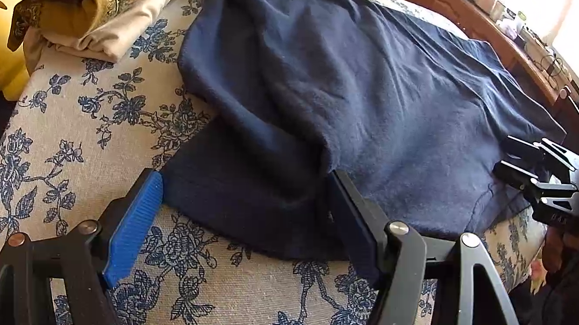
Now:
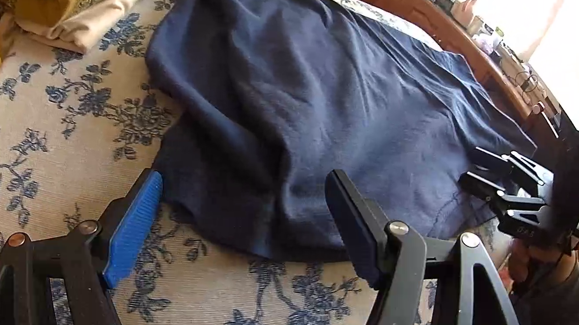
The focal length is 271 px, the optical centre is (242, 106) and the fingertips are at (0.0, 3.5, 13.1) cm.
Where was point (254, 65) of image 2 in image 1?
[288, 65]
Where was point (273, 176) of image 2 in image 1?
[311, 175]
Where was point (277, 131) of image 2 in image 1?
[316, 130]
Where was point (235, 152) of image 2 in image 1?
[269, 153]
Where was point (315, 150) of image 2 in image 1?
[354, 147]
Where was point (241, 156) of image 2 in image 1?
[276, 157]
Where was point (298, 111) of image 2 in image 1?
[335, 108]
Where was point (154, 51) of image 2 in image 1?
[186, 56]
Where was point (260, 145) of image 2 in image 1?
[298, 145]
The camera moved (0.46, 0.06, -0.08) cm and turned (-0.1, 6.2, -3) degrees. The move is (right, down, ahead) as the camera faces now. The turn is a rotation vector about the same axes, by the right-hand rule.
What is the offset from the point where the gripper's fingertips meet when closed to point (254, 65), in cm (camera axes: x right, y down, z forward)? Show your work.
Match in image 1: (288, 65)
Lens distortion: small
With the camera's turn undone = (288, 65) rotated by (0.1, -6.2, 3) degrees = (260, 67)
Parallax in x = 260 − 254 = 6 px, too small to triangulate
Depth by eye ≈ 17.8 cm
Right of the camera = (x − centre x) × depth / focal length = (254 − 242) × 17.8 / 271 = 0.8 cm
Down from the camera = (y − centre y) × depth / focal length = (65 − 106) × 17.8 / 271 = -2.7 cm
Offset = (right, down, depth) − fingertips = (0.8, -2.7, 17.8) − (0.0, 3.5, 13.1) = (0.8, -6.2, 4.7) cm
If I closed now, would that point be between the fingertips? no
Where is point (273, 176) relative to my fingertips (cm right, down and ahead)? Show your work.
Match in image 1: (311, 175)
Lens distortion: small
With the camera's turn undone = (311, 175) rotated by (0.1, -6.2, 3) degrees = (277, 176)
Parallax in x = 277 − 273 = 4 px, too small to triangulate
Depth by eye ≈ 13.1 cm
Right of the camera = (x − centre x) × depth / focal length = (273 − 242) × 13.1 / 271 = 1.5 cm
Down from the camera = (y − centre y) × depth / focal length = (176 − 106) × 13.1 / 271 = 3.4 cm
Offset = (right, down, depth) − fingertips = (1.5, 3.4, 13.1) − (0.0, 3.5, 13.1) = (1.5, -0.1, 0.0) cm
If I closed now, would that point be between the fingertips? yes
